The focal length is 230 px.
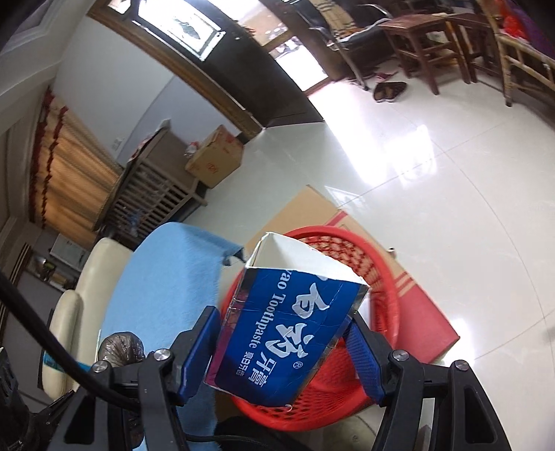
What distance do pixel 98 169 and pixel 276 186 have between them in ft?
8.431

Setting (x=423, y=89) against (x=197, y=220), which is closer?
(x=423, y=89)

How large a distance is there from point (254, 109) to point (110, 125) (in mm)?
1729

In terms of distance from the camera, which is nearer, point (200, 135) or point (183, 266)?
point (183, 266)

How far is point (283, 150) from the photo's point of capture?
1.725m

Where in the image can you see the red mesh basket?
(333, 230)

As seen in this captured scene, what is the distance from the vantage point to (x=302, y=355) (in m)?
0.092

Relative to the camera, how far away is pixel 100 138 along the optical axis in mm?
2039

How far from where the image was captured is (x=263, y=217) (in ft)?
4.601

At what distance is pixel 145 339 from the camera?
0.322m

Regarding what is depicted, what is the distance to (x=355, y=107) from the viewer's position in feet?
4.658

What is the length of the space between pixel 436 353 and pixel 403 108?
135.7cm

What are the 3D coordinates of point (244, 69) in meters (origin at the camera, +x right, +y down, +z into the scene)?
(-0.253, -1.243, 1.483)

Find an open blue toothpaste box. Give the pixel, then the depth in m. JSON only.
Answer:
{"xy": [289, 332], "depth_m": 0.089}

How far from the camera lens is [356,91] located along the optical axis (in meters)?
1.542

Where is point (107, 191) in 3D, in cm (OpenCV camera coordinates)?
(-241.0, -55.2, 257.2)

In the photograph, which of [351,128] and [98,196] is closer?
[351,128]

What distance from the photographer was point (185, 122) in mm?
2122

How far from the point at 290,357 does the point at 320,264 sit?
0.045 meters
